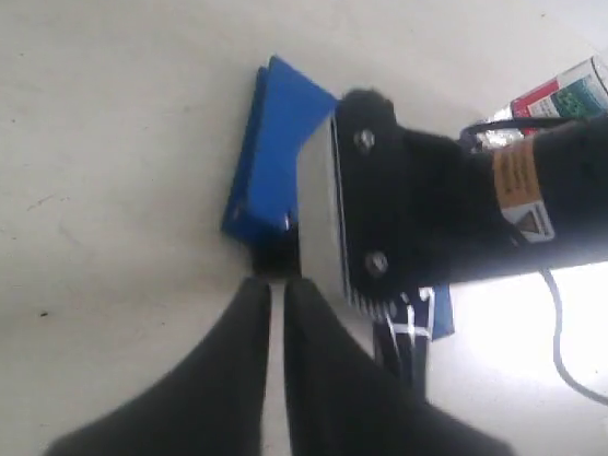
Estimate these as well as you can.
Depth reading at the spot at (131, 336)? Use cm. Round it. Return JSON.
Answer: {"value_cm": 25}
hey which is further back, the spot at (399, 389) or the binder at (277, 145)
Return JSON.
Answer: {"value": "binder at (277, 145)"}
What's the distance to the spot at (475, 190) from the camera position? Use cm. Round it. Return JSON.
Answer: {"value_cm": 19}
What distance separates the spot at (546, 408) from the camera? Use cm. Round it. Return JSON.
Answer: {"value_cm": 46}
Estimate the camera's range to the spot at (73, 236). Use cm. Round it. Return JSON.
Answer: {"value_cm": 25}
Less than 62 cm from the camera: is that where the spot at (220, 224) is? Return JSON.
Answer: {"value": true}
